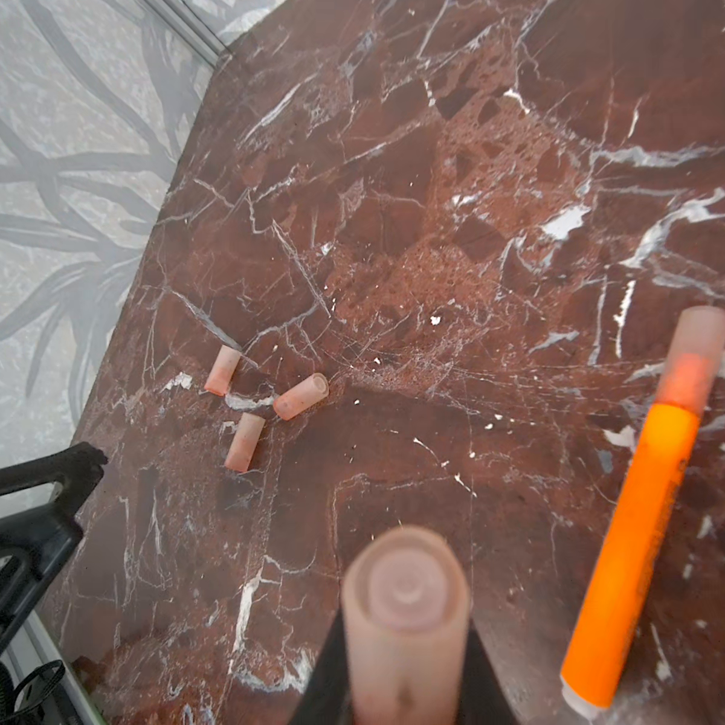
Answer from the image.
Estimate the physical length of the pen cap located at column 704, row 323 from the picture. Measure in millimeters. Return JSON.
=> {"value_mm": 35}
